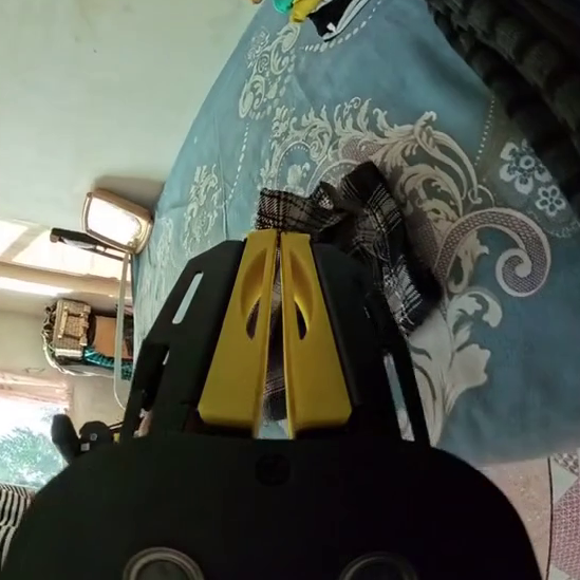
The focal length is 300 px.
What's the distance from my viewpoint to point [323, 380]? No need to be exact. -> Roughly 3 inches from the viewpoint.
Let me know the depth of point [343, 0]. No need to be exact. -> About 11 inches from the camera.
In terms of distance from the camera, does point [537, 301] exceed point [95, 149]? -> no
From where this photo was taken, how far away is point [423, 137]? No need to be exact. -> 9 inches, roughly.
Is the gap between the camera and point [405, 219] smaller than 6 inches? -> no
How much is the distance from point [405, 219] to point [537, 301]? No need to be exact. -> Close to 5 inches.
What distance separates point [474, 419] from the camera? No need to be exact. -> Roughly 7 inches from the viewpoint.
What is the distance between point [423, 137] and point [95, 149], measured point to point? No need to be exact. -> Approximately 51 inches.
